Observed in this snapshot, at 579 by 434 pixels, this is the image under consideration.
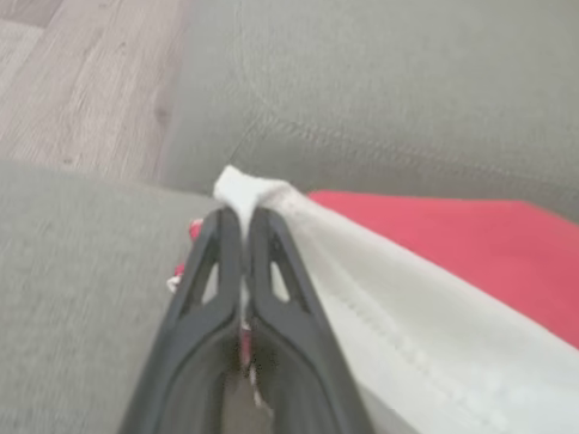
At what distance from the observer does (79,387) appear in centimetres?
20.8

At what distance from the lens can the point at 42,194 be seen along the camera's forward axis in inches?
11.03

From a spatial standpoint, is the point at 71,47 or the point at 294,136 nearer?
the point at 294,136

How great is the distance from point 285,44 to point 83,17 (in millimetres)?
751

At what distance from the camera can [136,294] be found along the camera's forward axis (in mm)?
246

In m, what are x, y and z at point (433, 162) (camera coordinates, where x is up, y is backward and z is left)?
(0.043, -0.462, -0.111)

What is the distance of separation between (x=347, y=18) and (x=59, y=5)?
0.789 meters

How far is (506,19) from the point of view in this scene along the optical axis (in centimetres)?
61.5

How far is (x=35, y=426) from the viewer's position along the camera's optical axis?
0.638 feet

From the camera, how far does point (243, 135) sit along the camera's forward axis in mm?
454

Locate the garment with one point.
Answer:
[493,390]

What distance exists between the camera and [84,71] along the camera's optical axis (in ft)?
3.163

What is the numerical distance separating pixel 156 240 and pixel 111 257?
0.081ft

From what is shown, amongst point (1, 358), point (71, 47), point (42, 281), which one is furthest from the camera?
point (71, 47)

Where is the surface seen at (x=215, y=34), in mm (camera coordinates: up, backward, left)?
(175, -545, 70)

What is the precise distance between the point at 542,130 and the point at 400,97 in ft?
0.417

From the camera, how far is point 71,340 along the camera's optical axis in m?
0.222

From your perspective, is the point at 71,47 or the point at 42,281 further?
the point at 71,47
